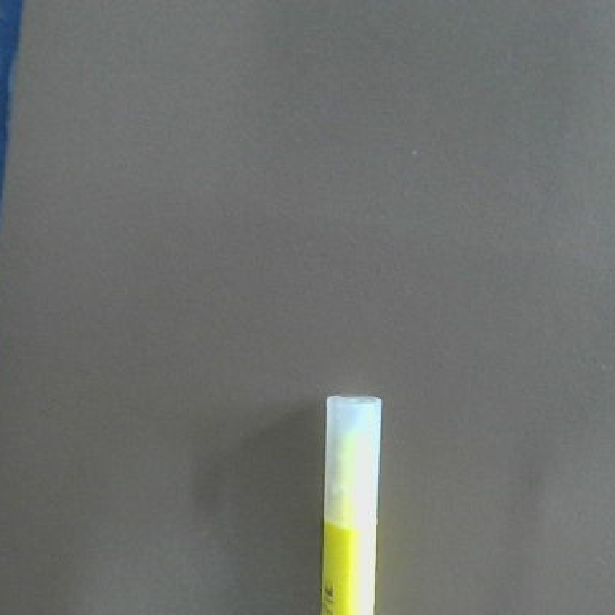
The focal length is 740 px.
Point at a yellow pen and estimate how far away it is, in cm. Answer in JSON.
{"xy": [353, 415], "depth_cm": 21.1}
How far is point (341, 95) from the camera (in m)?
0.20
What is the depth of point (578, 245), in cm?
21.2
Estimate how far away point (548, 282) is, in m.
0.21
